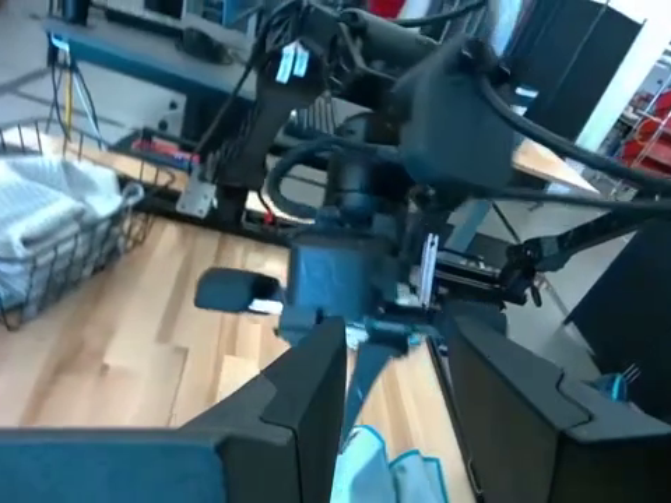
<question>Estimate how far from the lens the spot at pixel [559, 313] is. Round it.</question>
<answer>2.79 meters</answer>
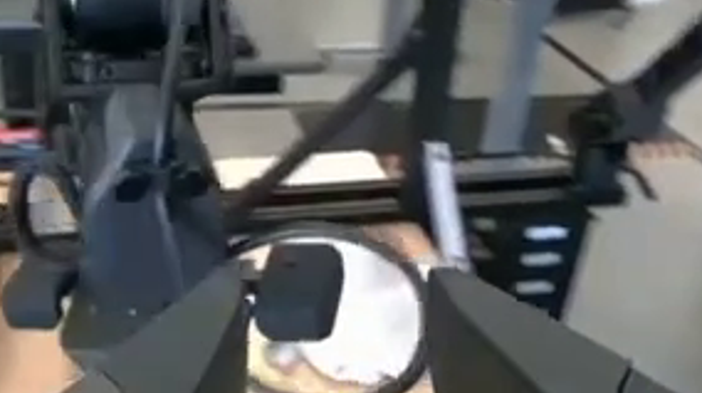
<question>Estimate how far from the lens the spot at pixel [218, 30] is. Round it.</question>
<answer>0.36 meters</answer>
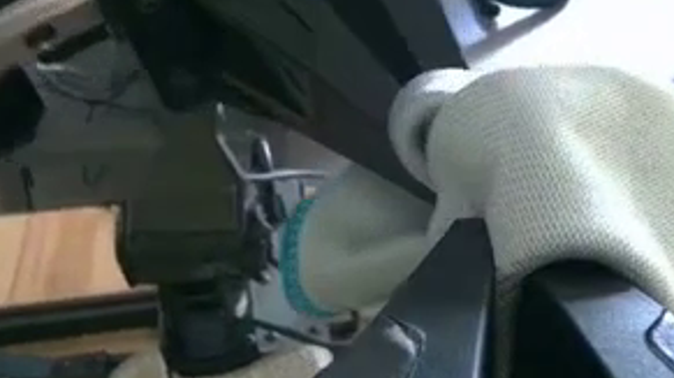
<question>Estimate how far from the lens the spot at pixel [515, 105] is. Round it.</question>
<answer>0.10 meters</answer>
